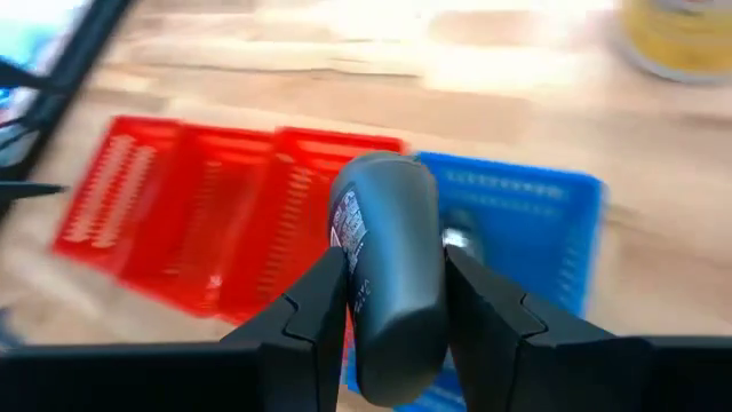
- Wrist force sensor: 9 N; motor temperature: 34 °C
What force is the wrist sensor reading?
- 9 N
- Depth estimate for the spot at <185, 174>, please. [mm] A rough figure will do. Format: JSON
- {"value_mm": 363}
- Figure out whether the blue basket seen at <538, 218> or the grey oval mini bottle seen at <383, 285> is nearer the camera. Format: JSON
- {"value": "grey oval mini bottle"}
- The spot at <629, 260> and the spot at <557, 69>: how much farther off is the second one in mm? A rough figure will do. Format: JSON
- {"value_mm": 60}
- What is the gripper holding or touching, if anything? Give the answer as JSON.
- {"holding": true, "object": "dark grey rounded object with a printed label"}
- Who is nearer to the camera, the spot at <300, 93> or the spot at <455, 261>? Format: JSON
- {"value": "spot at <455, 261>"}
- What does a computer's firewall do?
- Filters network traffic to block unwanted connections
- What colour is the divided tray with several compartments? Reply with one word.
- Red
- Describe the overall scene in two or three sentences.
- A gripper's black fingers are in the foreground, with a dark grey rounded object between them. Behind it, a red tray with compartments and a blue basket sit side by side on a light wooden surface. The background is blurry, with a round yellowish item near the top right corner.
